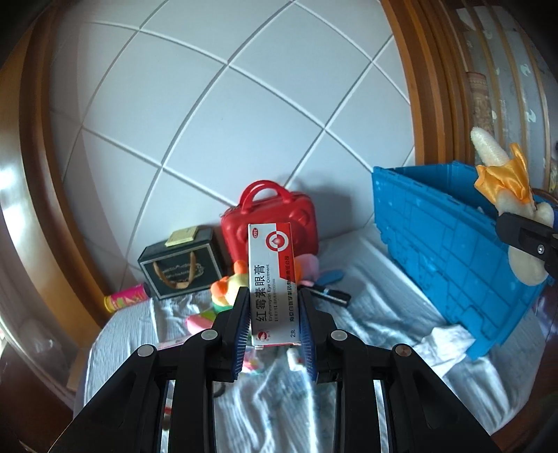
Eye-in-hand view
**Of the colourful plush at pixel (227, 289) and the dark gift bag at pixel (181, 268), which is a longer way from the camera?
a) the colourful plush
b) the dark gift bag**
b

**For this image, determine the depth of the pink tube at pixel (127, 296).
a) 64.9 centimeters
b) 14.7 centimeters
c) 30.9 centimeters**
a

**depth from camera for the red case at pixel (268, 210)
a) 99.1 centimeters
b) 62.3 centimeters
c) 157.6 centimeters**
b

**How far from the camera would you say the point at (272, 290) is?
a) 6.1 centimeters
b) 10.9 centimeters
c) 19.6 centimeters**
b

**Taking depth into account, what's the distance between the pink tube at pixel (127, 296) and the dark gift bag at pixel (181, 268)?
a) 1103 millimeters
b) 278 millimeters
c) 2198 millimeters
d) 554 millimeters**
b

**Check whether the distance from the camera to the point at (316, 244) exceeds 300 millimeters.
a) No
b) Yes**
b

